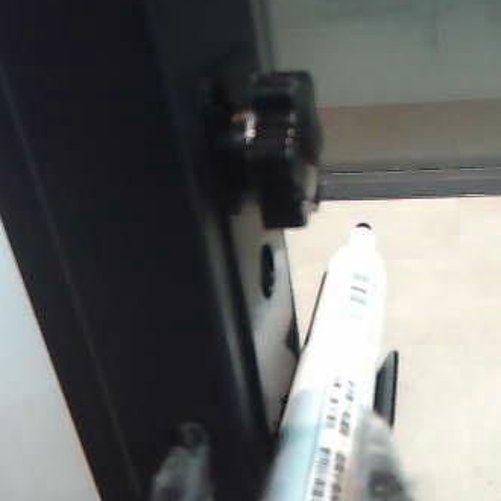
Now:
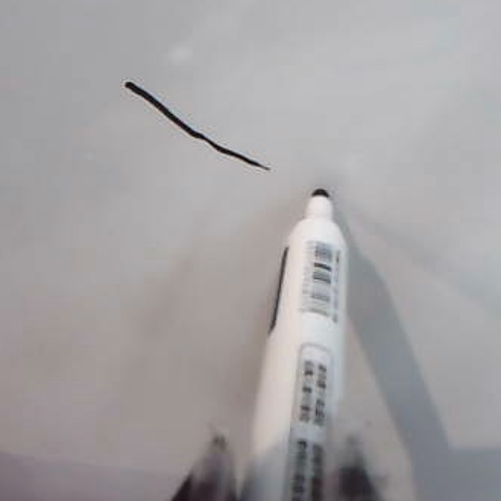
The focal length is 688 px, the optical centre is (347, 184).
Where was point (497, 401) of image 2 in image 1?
out of view
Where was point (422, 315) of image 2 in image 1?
out of view
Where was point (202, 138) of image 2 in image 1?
out of view
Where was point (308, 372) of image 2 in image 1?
moved
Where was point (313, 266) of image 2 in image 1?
moved
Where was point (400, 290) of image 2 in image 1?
out of view
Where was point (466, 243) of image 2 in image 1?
out of view
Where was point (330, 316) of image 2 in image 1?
moved
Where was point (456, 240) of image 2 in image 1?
out of view
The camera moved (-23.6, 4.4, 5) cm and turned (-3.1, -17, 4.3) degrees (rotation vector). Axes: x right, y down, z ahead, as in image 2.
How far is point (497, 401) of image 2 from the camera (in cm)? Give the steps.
Match in image 1: out of view, so can't triangulate
Depth: about 19.8 cm
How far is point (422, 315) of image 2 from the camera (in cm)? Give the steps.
Match in image 1: out of view, so can't triangulate
Depth: about 19.2 cm
